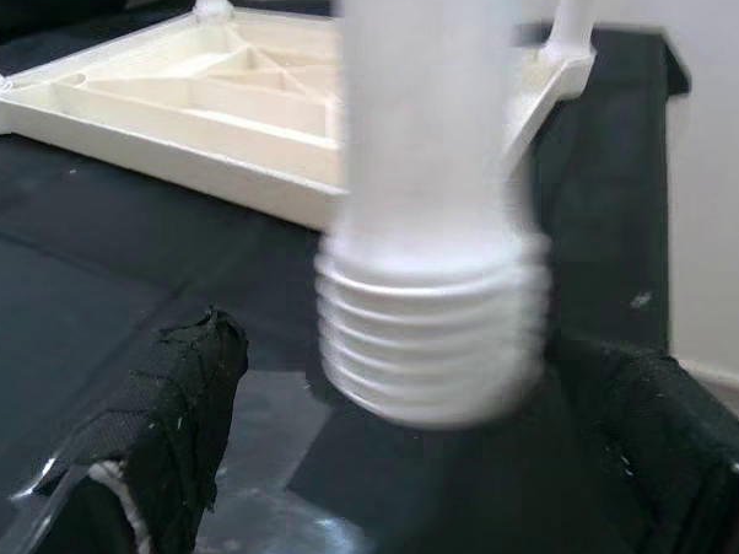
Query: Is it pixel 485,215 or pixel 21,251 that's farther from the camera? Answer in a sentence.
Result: My answer is pixel 21,251.
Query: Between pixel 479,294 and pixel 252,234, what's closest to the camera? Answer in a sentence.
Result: Pixel 479,294 is nearer.
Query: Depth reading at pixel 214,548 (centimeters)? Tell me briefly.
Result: Roughly 20.0 centimetres.
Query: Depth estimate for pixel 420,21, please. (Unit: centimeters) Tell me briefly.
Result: Depth: 8.9 centimetres.
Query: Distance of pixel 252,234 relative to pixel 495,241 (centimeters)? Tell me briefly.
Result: Approximately 27.4 centimetres.
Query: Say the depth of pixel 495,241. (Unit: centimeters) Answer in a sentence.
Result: Pixel 495,241 sits about 10.4 centimetres away.
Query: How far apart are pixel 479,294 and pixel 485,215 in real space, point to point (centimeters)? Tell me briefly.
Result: About 1.7 centimetres apart.
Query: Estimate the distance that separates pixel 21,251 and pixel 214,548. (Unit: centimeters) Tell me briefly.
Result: Close to 27.4 centimetres.
